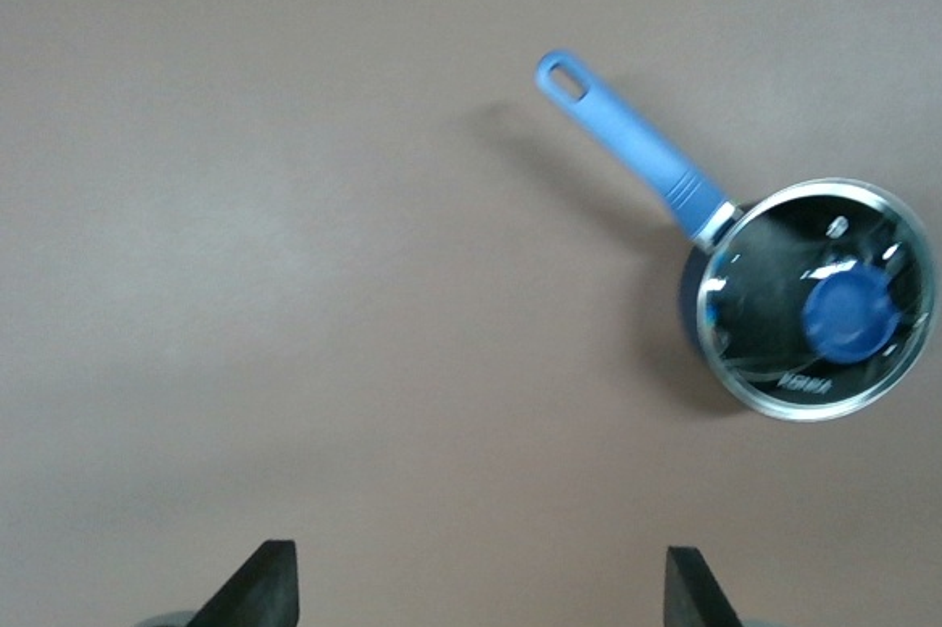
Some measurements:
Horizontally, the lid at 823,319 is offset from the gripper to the right.
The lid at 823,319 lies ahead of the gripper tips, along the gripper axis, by 24.9 cm.
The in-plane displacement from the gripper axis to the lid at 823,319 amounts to 20.8 cm to the right and 5.7 cm up.
